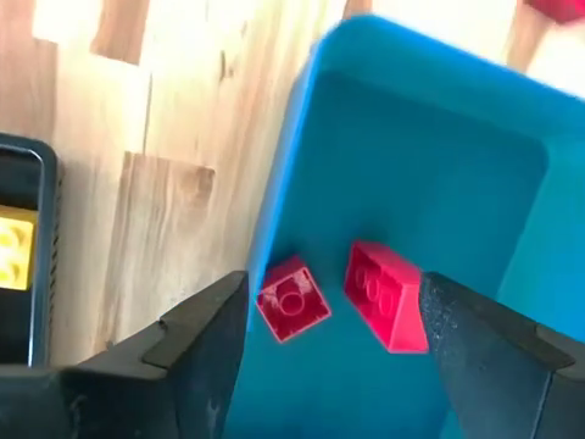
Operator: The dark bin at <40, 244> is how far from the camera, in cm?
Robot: 14.5cm
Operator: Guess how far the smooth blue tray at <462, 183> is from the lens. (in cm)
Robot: 23.4cm
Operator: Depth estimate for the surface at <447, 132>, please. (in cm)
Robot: 22.4cm
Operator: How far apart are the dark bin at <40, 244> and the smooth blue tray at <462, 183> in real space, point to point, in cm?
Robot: 21.5cm
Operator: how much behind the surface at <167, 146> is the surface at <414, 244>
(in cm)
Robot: 4.1cm
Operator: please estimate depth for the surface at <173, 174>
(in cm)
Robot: 20.1cm
